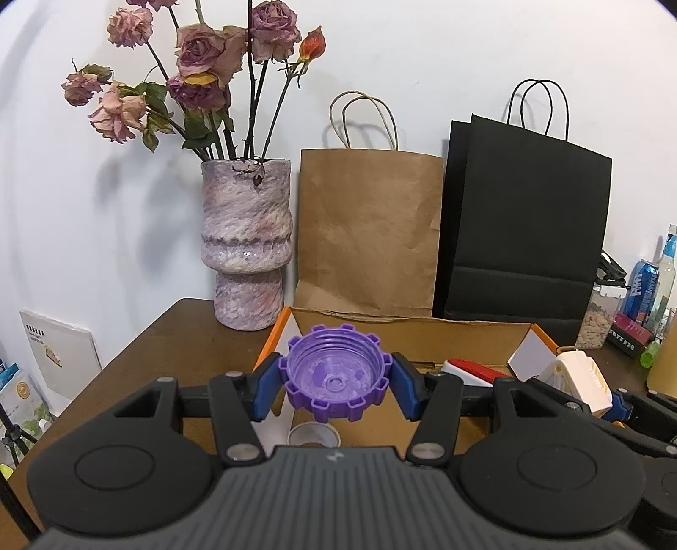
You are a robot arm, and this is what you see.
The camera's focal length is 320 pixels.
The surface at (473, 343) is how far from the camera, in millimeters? 373mm
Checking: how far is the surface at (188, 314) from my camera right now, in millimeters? 470mm
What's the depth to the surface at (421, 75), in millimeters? 395mm
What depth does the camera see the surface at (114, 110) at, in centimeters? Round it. 24cm
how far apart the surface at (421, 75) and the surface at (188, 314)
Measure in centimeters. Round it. 53cm
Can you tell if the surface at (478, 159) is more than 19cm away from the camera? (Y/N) Y
